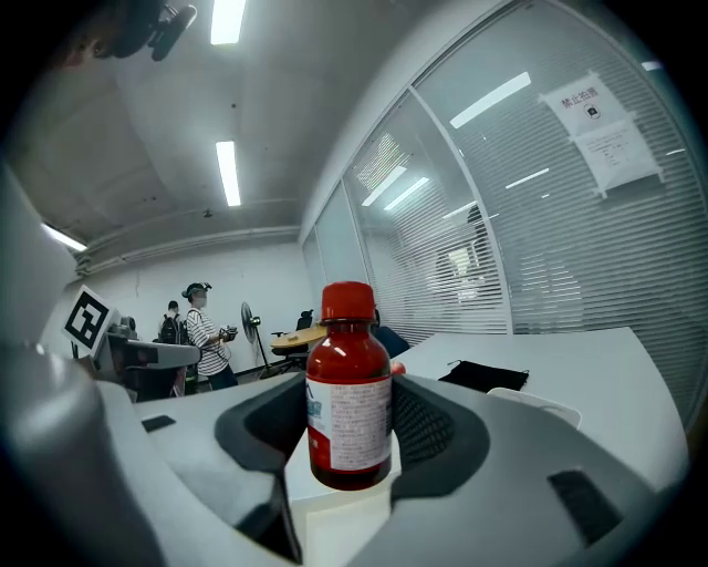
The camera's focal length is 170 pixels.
### Is it the case that the bottle @ <347, 410> lies farther from the camera than the point at <264, 309>?
No.

### Distance from the bottle @ <347, 410> to the point at <418, 280> (millimeters)? Just the number.
1081

### Less than 500 mm between the lens and the point at <418, 280>?
No.

### Is the point at <353, 310> located more distant from the camera compared to the point at <412, 263>?
No.

